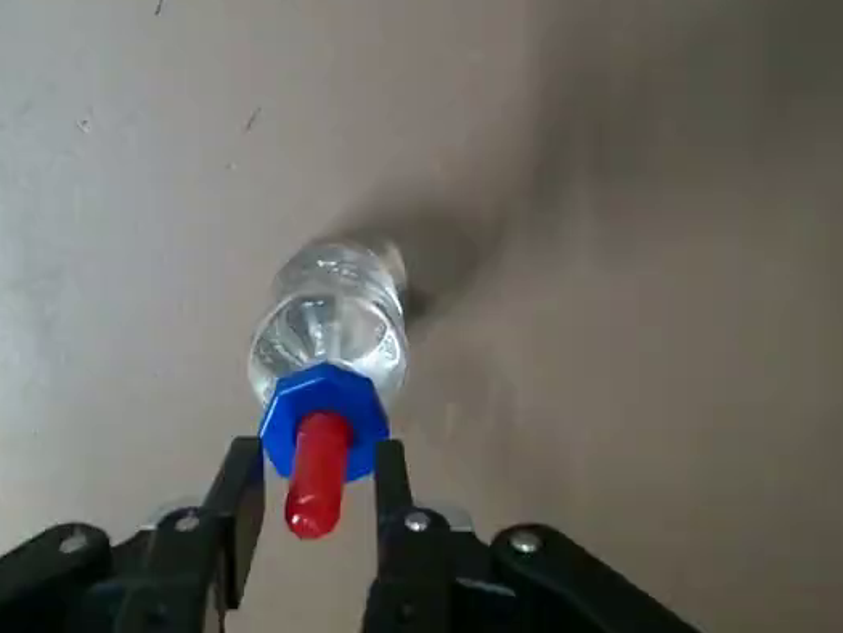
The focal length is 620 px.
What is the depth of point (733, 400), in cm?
28.9
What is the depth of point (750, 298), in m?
0.274
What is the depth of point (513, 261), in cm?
26.7
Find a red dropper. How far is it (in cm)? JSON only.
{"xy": [323, 434], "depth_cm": 16.1}
